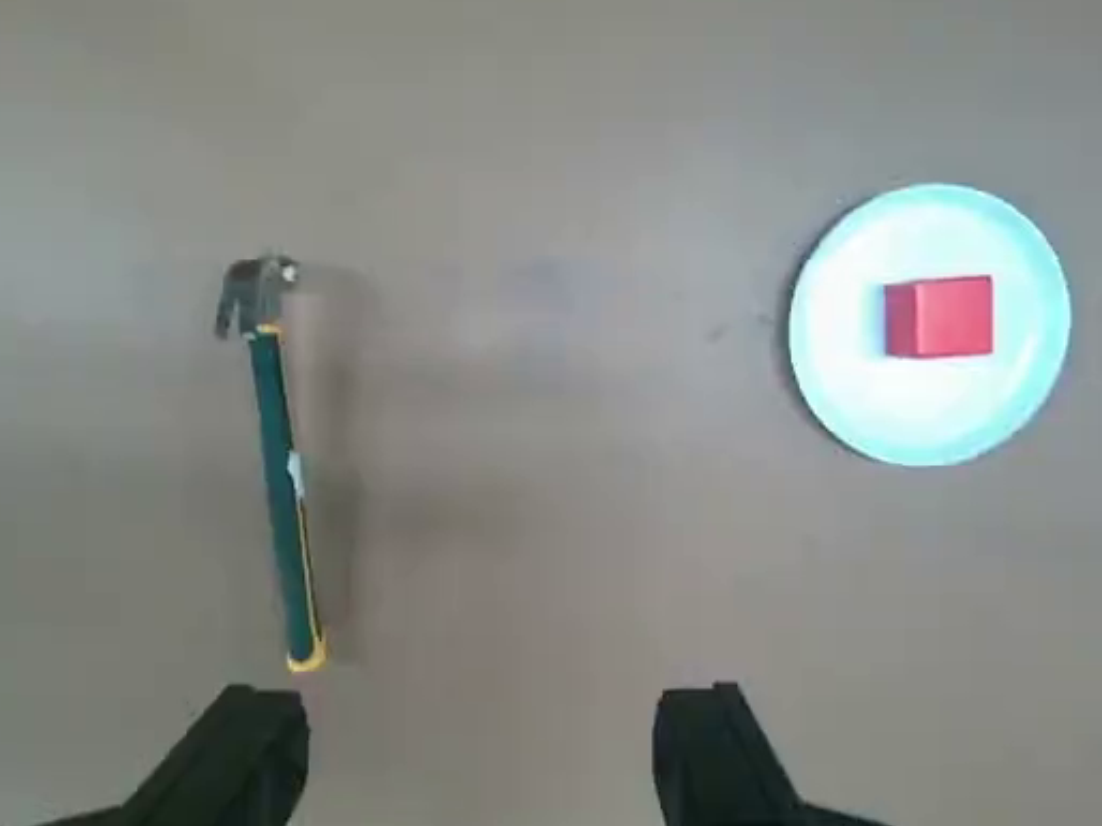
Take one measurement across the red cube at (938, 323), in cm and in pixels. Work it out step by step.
Actual size ≈ 4.8 cm
Edge pixels: (937, 279), (940, 356)
Apparent size = √((940 - 937)² + (356 - 279)²) = 77 px
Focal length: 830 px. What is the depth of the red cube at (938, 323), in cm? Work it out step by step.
Distance = focal length · actual size / apparent size = 830 · 4.8 / 77 = 51.7 cm
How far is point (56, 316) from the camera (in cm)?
57.1
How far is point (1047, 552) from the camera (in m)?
0.58
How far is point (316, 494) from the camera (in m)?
0.58
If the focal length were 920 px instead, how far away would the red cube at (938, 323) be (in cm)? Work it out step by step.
Distance = focal length · actual size / apparent size = 920 · 4.8 / 77 = 57.4 cm
